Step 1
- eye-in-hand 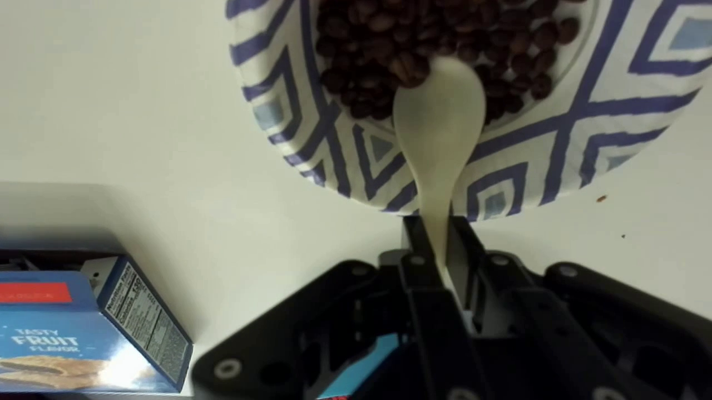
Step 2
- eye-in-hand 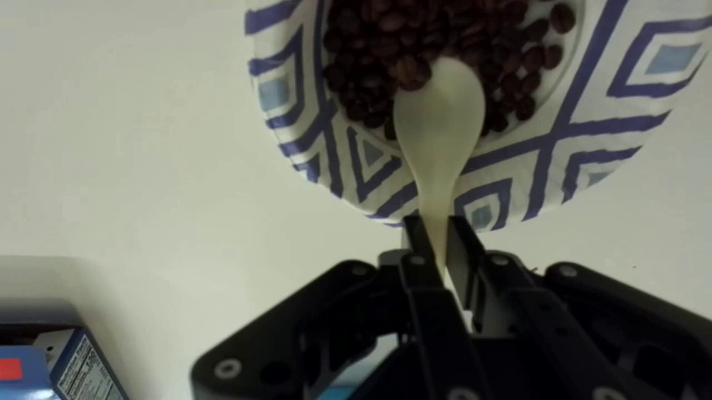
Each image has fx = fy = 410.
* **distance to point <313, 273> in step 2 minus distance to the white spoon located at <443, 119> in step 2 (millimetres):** 80
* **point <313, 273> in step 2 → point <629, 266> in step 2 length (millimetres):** 198
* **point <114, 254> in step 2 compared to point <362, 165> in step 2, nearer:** point <362, 165> in step 2
